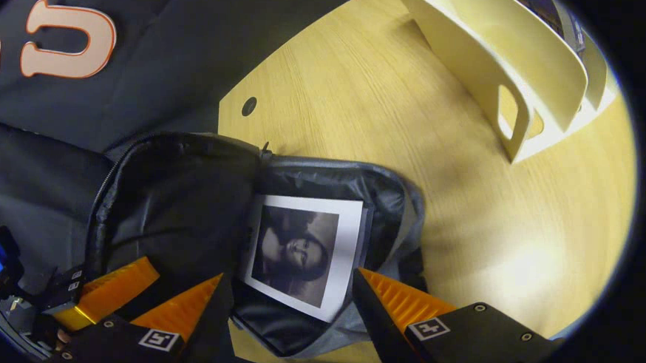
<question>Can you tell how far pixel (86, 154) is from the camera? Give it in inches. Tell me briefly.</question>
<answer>Roughly 21.6 inches.</answer>
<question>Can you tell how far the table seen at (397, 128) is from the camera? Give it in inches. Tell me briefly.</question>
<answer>Roughly 11.9 inches.</answer>
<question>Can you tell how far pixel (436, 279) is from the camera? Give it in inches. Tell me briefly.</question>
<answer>Roughly 9.0 inches.</answer>
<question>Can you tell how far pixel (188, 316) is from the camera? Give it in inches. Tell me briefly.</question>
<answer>Roughly 3.2 inches.</answer>
